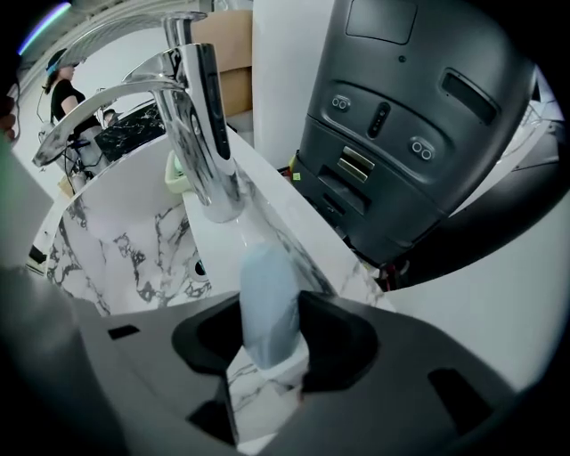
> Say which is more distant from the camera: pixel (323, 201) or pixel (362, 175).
pixel (323, 201)
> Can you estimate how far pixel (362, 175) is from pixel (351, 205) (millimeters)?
108 millimetres
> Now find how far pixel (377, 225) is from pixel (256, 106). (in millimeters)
640 millimetres
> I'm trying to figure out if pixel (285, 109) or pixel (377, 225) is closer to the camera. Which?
pixel (377, 225)
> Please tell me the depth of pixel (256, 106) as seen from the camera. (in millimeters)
441 millimetres
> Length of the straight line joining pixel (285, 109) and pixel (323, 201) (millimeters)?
435 millimetres
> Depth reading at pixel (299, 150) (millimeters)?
518 millimetres
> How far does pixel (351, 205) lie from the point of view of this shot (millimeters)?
400 millimetres
